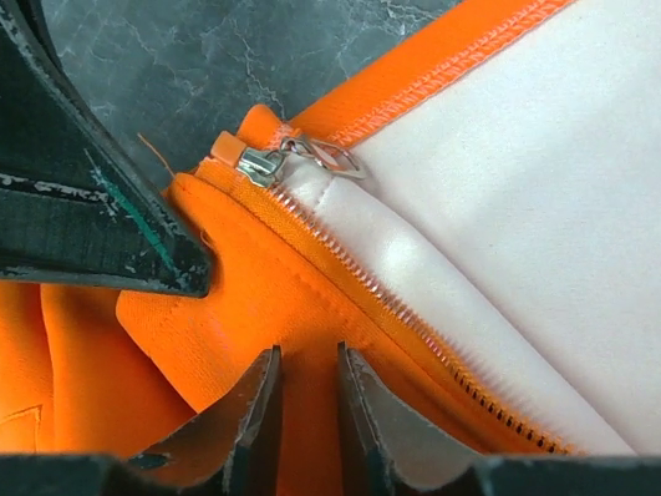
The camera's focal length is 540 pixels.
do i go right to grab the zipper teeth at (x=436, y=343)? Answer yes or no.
Yes.
